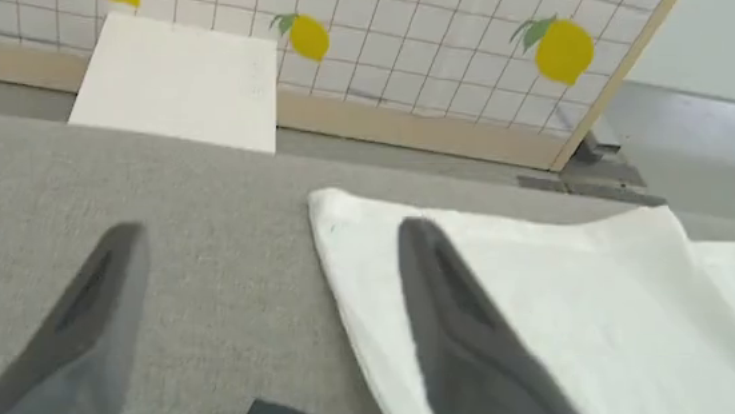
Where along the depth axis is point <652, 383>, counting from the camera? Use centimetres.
33.0 cm
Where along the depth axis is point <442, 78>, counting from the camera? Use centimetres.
93.0 cm
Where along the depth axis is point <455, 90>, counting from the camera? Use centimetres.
94.6 cm
